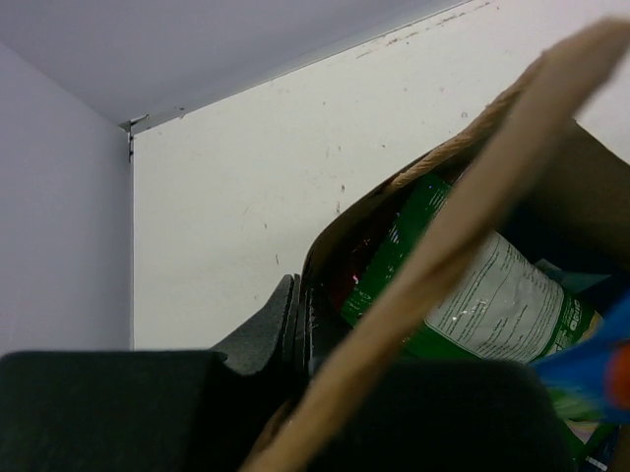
[INFO] camera-to-surface at (130, 347) distance: 496 millimetres
[INFO] sensor-to-surface at (179, 142) distance: 572 millimetres
[INFO] the surface at (472, 41) depth beyond the surface at (594, 252): 277 millimetres
[INFO] larger camera distance the surface at (14, 124) or the surface at (151, 192): The surface at (151, 192)
[INFO] true distance the surface at (130, 347) to the surface at (14, 124): 309 millimetres
